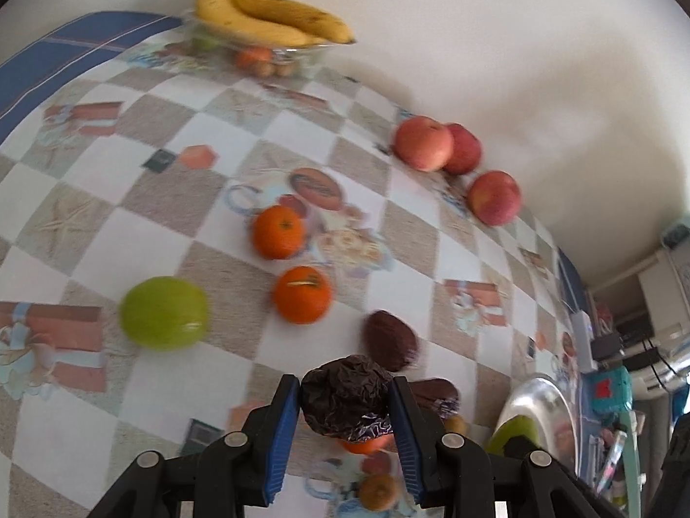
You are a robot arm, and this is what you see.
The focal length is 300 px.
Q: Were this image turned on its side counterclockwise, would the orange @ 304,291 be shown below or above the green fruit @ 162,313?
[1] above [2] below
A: 1
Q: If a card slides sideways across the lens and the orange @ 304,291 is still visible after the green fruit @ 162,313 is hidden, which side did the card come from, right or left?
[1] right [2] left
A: 2
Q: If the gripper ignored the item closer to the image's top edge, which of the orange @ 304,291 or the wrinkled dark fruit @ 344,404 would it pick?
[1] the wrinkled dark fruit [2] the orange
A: 1
